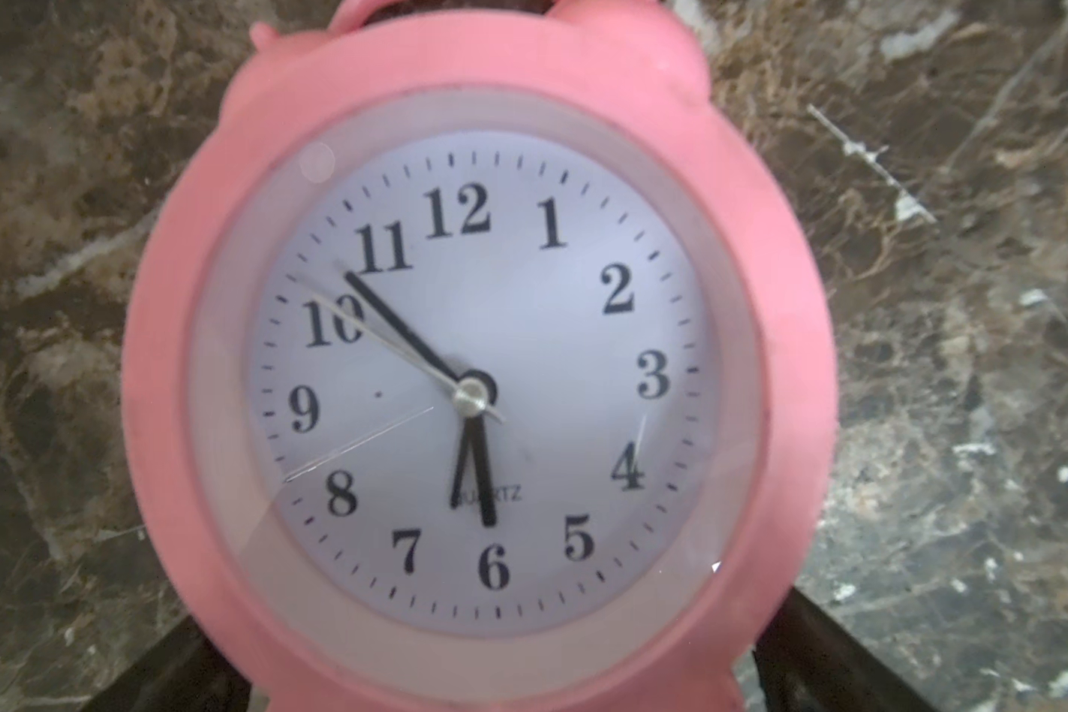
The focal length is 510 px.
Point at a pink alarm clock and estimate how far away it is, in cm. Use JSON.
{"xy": [480, 399], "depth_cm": 8.4}
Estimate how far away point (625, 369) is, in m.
0.09
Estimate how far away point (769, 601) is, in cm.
7.2
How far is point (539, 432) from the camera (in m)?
0.09
